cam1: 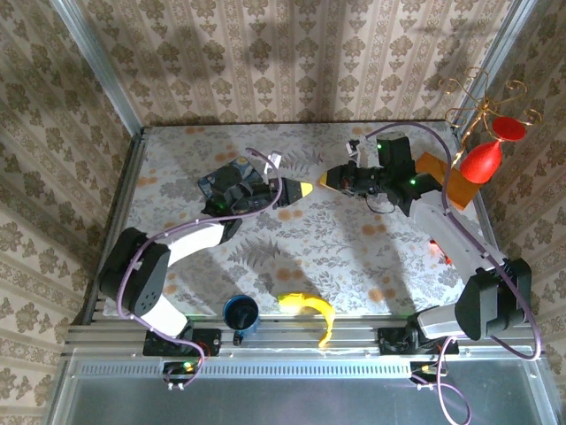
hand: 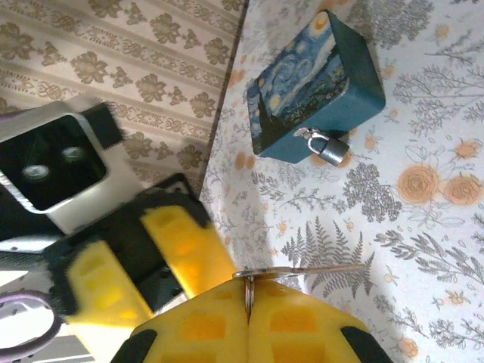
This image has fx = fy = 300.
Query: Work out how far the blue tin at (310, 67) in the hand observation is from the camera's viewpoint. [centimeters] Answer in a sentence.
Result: It's 36.1 cm away.
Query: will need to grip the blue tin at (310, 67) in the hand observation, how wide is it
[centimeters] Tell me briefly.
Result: Maybe 18.6 cm.
